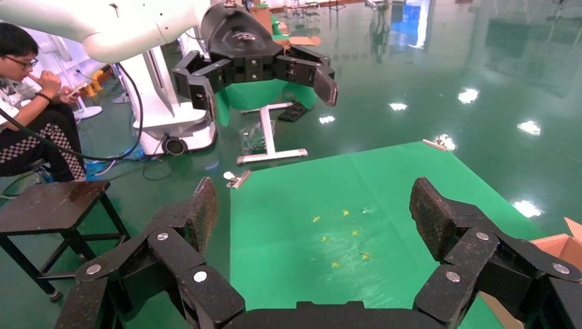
Prompt: What is the distance between the camera and pixel (109, 236) in feet?
Response: Estimated at 5.6 feet.

Prompt: Distance of pixel (486, 99) relative to pixel (48, 198) in feet?
Response: Straight line: 10.0 feet.

Prompt: How far away from the viewer does pixel (286, 293) sit in feet?
Response: About 1.7 feet from the camera.

